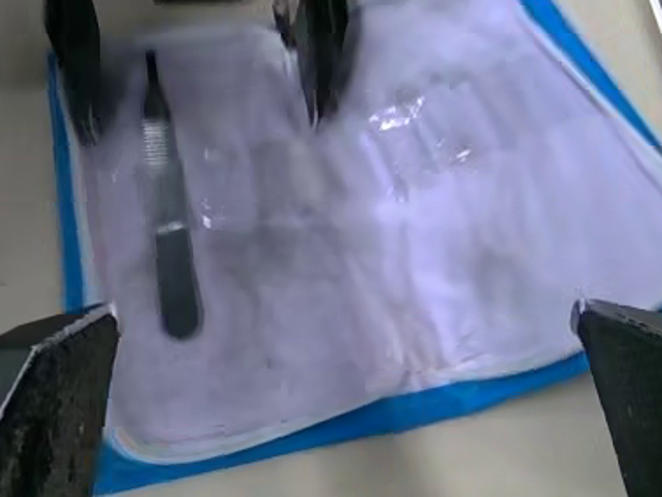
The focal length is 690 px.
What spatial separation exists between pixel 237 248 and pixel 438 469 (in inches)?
3.37

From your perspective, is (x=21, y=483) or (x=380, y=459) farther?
(x=380, y=459)

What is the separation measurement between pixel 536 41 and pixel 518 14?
0.050 feet

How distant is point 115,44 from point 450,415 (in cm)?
18.1

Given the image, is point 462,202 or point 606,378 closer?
point 606,378

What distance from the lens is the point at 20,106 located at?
24.3cm

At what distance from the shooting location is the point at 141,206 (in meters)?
0.216

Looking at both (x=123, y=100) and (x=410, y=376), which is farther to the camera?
(x=123, y=100)

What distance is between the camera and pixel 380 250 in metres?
0.209

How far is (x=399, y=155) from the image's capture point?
0.740ft

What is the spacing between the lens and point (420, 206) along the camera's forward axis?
21.4 cm

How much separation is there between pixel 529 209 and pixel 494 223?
0.011 m

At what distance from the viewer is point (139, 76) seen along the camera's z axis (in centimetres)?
24.9

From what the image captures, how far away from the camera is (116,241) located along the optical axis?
20.8cm

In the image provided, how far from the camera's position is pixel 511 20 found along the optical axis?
25.7 centimetres

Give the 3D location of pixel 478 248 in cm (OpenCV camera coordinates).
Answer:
(4.3, 0.0, 20.5)

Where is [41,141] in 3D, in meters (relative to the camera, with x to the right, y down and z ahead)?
(-0.100, -0.037, 0.234)

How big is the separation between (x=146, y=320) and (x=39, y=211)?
0.058 metres

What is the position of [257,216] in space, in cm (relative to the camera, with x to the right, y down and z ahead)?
(-2.3, -1.0, 21.6)

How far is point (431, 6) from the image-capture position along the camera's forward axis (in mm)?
264

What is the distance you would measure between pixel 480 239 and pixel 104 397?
0.138 m

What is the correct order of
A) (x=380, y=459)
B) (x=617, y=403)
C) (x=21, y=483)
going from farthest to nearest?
(x=380, y=459) > (x=617, y=403) > (x=21, y=483)

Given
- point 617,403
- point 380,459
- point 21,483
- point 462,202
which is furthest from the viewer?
point 462,202
